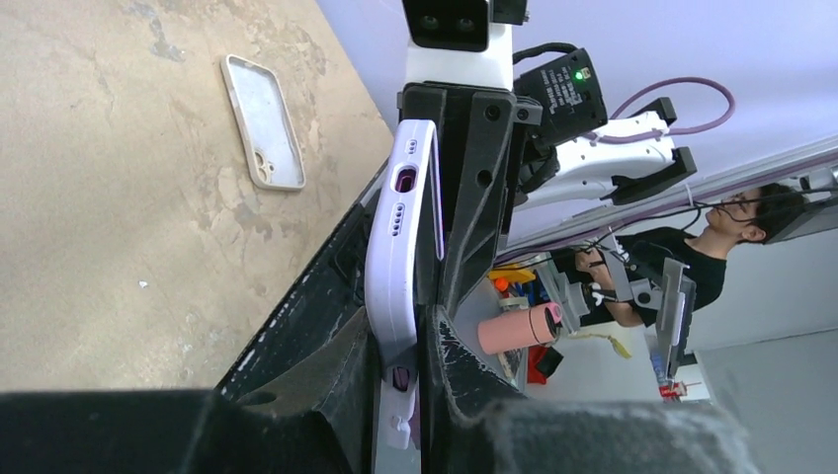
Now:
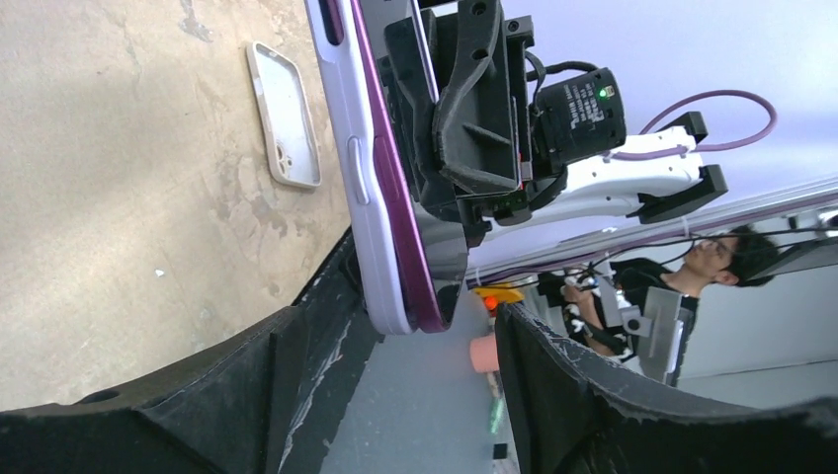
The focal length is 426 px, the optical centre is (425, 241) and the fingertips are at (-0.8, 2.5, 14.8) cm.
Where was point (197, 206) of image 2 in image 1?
[177, 219]
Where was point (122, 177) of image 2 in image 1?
[100, 200]
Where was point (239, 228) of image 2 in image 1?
[222, 235]
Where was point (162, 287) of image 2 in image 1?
[146, 297]
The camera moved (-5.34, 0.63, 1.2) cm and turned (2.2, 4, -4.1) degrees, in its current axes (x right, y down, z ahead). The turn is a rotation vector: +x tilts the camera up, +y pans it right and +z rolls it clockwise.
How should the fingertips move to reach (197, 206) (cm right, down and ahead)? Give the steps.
Same point in image 1: (177, 219)
Lens distortion: small
With the camera's turn undone = (177, 219) rotated by (-2.2, -4, 4.1) degrees = (138, 215)
Parallax in x = 138 - 197 = -59 px
Pixels from centre = 138 - 425 = -287 px
Depth = (focal length · move right - pixels from centre · move ahead) / parallax = (426 · (-5.34) - (-287) · 1.2) / (-59) = (-2274.84 - (-344.4)) / (-59) = -1930.44 / (-59) = 32.7 cm
Right of the camera ≈ -17.7 cm
Down from the camera ≈ -2.7 cm
From the fingertips = (right, down, depth) - fingertips = (-17.7, -2.7, 32.7) - (-0.8, 2.5, 14.8) = (-16.9, -5.2, 17.9) cm
Between the fingers? no
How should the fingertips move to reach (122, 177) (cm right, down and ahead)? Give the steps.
Same point in image 1: (100, 200)
Lens distortion: small
With the camera's turn undone = (100, 200) rotated by (-2.2, -4, 4.1) degrees = (55, 189)
Parallax in x = 55 - 122 = -67 px
Pixels from centre = 55 - 425 = -370 px
Depth = (focal length · move right - pixels from centre · move ahead) / parallax = (426 · (-5.34) - (-370) · 1.2) / (-67) = (-2274.84 - (-444)) / (-67) = -1830.84 / (-67) = 27.3 cm
Right of the camera ≈ -19.7 cm
Down from the camera ≈ -4.2 cm
From the fingertips = (right, down, depth) - fingertips = (-19.7, -4.2, 27.3) - (-0.8, 2.5, 14.8) = (-18.9, -6.7, 12.5) cm
Between the fingers? no
